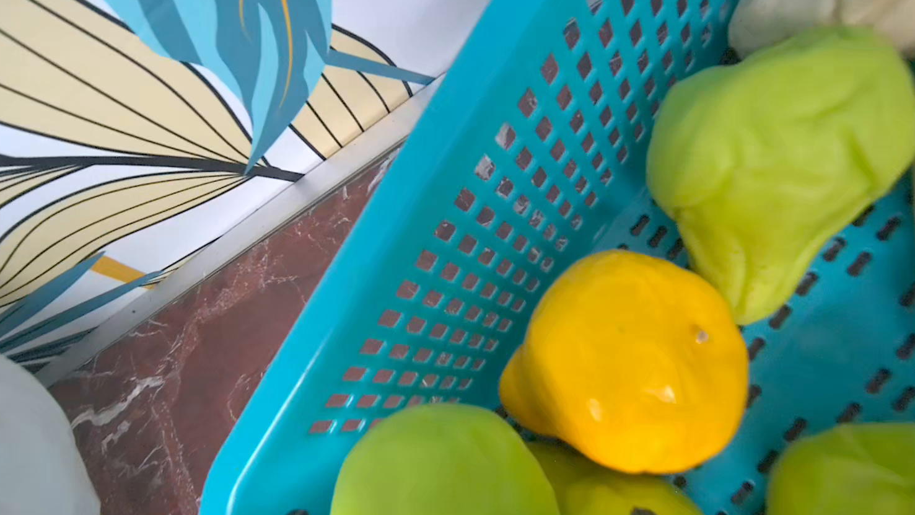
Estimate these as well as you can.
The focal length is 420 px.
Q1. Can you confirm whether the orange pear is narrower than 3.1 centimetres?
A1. No.

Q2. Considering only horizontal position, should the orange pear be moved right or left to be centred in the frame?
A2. Left.

